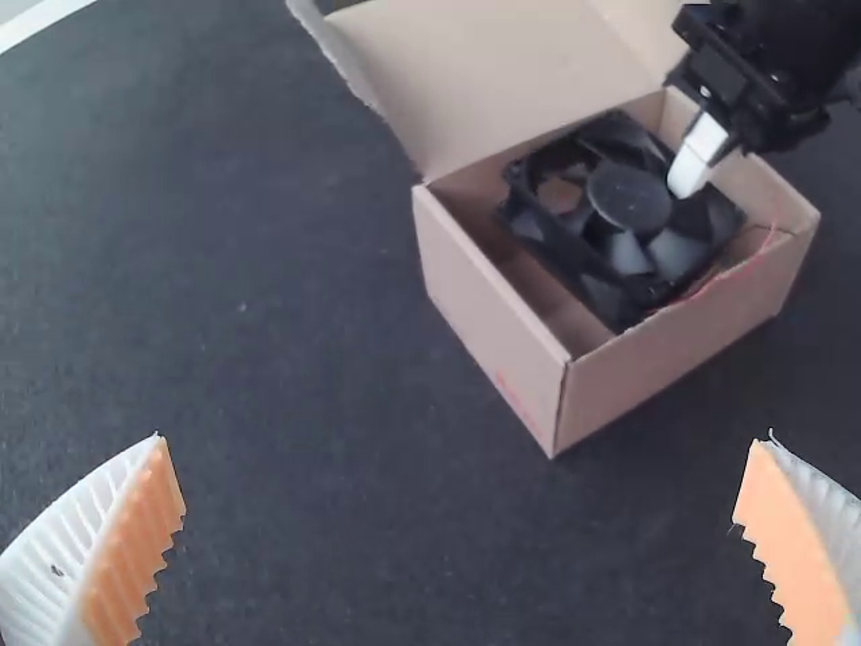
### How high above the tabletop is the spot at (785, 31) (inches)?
7.9

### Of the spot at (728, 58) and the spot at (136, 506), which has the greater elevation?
spot at (136, 506)

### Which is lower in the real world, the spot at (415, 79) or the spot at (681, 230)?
spot at (681, 230)

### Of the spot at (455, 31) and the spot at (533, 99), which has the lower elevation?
spot at (533, 99)

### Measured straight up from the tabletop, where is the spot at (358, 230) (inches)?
0.0

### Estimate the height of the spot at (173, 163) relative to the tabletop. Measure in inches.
0.0

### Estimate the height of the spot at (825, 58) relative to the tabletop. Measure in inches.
7.7

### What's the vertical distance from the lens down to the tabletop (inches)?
13.5

